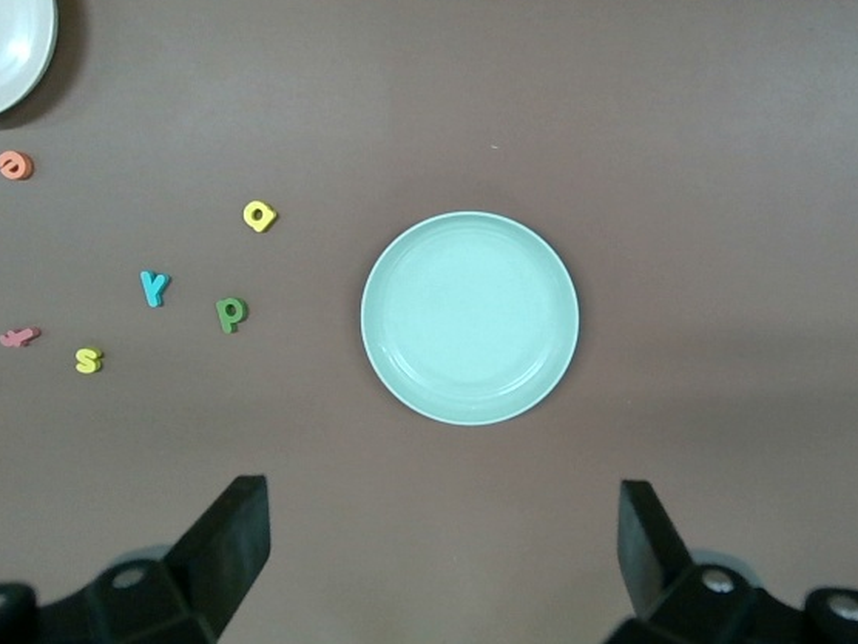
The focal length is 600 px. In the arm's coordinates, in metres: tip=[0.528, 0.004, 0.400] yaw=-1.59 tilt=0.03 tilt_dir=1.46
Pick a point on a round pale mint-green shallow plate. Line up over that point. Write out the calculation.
Round pale mint-green shallow plate: at (469, 303)
Where the gripper would land: (485, 291)
Offset right in the picture ≈ -0.015 m
Offset up in the picture ≈ -0.011 m
Picture right, in the arm's axes = (cos(yaw), sin(yaw)) = (cos(-1.59), sin(-1.59)) = (-0.019, -1.000)
Picture up, in the arm's axes = (-sin(yaw), cos(yaw)) = (1.000, -0.019)
Move = offset right × picture right + offset up × picture up = -0.015 × (-0.019, -1.000) + (-0.011) × (1.000, -0.019) = (-0.011, 0.015) m
Goal = tip + move = (0.528, 0.004) + (-0.011, 0.015) = (0.517, 0.019) m
Distance to move = √((-0.011)² + 0.015²) = 0.019 m
Lined up before moving (within 0.02 m)? 0.019 < 0.02, so yes
